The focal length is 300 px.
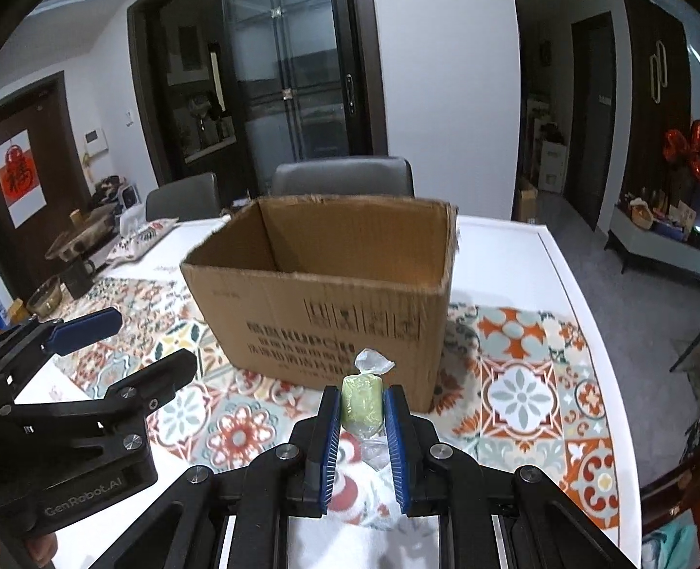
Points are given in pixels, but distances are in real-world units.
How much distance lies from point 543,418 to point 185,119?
10.604ft

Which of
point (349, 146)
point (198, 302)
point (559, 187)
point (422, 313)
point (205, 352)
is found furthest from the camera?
point (559, 187)

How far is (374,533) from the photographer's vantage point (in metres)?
0.174

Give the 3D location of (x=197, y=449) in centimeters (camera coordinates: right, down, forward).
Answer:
(-16.2, 16.6, 24.7)

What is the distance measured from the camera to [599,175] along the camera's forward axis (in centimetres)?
184.9

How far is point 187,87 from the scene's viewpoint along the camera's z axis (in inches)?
79.44

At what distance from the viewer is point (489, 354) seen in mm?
304

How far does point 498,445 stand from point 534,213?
1367 millimetres

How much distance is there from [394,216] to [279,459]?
269mm

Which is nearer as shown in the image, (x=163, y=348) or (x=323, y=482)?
(x=323, y=482)

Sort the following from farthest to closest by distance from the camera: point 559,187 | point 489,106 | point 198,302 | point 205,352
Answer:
point 559,187 > point 489,106 > point 205,352 > point 198,302

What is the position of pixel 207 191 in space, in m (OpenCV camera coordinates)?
(-0.465, -0.313, 0.876)

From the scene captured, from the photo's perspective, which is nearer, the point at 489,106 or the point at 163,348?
the point at 163,348

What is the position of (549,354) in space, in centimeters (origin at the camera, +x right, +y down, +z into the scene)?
(23.4, 7.7, 28.8)

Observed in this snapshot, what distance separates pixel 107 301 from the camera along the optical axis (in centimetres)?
52.9

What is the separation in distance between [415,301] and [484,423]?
0.161 metres

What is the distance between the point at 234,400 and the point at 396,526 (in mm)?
214

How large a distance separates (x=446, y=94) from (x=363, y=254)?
1110 mm

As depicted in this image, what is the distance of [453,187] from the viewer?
50.60 inches

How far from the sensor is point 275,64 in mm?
1210

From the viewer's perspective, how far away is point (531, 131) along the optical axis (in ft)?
8.856

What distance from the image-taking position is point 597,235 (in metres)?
1.915
